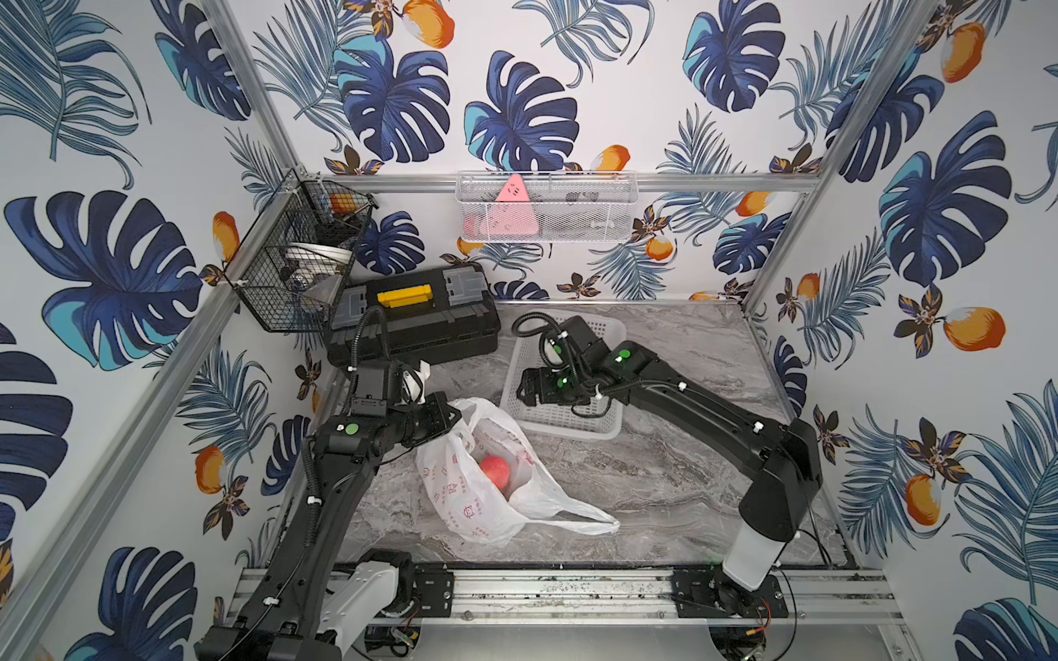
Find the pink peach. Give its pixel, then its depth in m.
(498, 469), 0.838 m
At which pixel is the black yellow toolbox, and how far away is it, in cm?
(427, 315), 97.5 cm
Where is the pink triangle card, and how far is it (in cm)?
(511, 215), 88.2 cm
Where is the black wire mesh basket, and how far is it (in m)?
(290, 274), 0.849 m
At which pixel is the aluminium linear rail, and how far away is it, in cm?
(481, 595), 76.7 cm
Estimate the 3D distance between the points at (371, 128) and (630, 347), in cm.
72.2
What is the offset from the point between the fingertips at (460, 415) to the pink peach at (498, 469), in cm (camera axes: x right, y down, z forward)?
6.5, 12.2, 7.2
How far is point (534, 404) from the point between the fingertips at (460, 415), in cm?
14.6
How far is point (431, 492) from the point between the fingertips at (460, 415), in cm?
15.7
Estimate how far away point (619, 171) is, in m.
0.94
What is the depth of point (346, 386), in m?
1.06
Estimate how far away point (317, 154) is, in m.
0.91
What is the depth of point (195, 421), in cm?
66.6
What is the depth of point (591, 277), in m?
1.22
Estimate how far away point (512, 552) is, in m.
0.81
